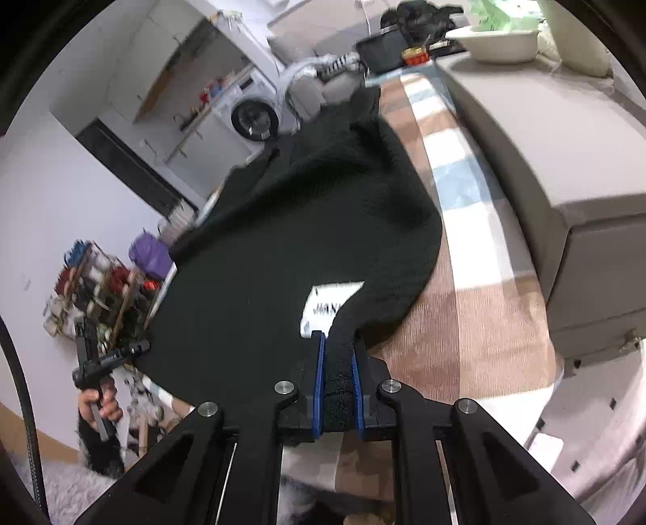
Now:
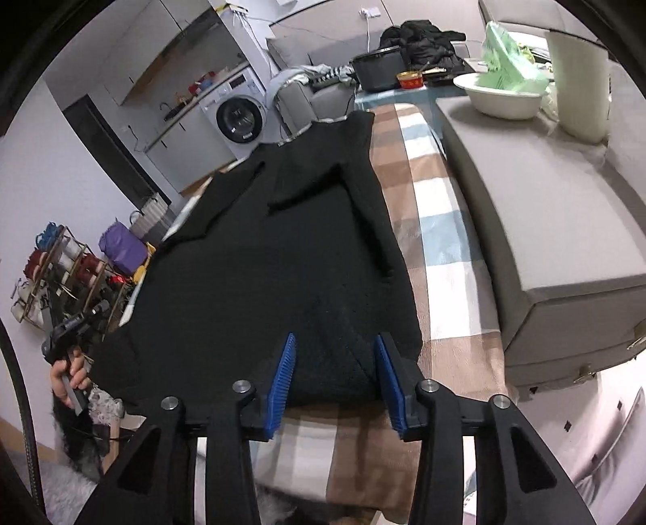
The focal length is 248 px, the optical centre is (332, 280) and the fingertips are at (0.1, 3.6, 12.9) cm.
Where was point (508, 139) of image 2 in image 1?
[513, 80]
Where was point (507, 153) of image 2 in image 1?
[513, 90]
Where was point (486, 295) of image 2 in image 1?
[513, 233]
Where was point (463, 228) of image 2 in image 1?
[479, 170]
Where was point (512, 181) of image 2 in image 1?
[520, 111]
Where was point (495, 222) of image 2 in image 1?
[512, 155]
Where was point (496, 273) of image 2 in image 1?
[521, 210]
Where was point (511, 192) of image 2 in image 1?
[521, 120]
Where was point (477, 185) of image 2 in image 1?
[487, 125]
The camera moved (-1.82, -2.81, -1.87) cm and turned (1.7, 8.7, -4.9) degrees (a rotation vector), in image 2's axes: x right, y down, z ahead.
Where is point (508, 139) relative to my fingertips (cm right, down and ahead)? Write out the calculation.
Same point in image 1: (513, 80)
Lens distortion: too large to triangulate
Depth by eye: about 17.9 cm
Right of the camera: about 18.5 cm
Down from the camera: about -14.8 cm
From the fingertips = (right, down, depth) - fingertips = (18.5, -14.8, 17.9) - (0.1, 3.6, 12.9) = (18.4, -18.4, 5.0) cm
Is that point where the fingertips would close? no
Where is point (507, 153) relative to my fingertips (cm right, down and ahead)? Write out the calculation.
Same point in image 1: (513, 90)
Lens distortion: too large to triangulate
Depth by eye: about 17.0 cm
Right of the camera: about 16.9 cm
Down from the camera: about -12.2 cm
From the fingertips = (right, down, depth) - fingertips = (16.9, -12.2, 17.0) - (0.1, 3.6, 12.9) = (16.8, -15.8, 4.1) cm
Is that point where the fingertips would close? no
